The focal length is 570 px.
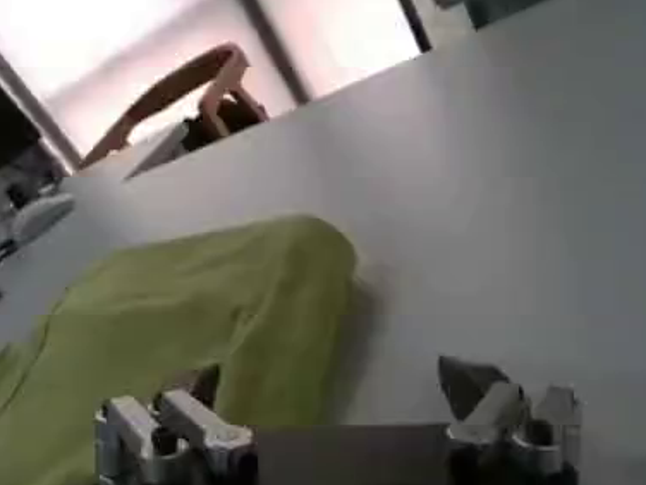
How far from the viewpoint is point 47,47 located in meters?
2.261

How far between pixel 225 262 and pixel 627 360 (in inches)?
8.20

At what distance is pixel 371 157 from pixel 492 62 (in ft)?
0.434

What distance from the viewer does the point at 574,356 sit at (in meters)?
0.204

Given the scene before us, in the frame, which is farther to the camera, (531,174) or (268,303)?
(531,174)

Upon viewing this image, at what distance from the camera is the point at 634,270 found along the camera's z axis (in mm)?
221

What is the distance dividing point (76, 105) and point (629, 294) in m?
2.558

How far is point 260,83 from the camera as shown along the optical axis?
202.9cm

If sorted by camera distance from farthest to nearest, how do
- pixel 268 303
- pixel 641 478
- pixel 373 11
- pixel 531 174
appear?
1. pixel 373 11
2. pixel 531 174
3. pixel 268 303
4. pixel 641 478

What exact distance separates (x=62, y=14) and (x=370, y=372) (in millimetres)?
2332

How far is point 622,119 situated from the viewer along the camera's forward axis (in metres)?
0.307

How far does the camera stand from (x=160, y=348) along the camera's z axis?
0.298m

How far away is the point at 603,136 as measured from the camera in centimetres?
30.4

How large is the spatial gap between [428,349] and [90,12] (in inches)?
88.70

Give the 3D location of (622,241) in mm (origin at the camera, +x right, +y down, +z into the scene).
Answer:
(124, 0, 236)

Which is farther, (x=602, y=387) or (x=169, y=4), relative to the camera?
(x=169, y=4)

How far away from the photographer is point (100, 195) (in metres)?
0.847

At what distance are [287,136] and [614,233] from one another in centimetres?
39.7

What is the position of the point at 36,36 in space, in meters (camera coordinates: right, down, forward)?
(-1.131, -0.809, 2.247)

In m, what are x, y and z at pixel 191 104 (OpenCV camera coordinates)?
(-0.483, -0.505, 2.097)

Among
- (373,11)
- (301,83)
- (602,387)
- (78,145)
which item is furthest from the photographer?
(78,145)

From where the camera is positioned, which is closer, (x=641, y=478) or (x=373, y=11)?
(x=641, y=478)

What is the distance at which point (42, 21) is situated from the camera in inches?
86.27
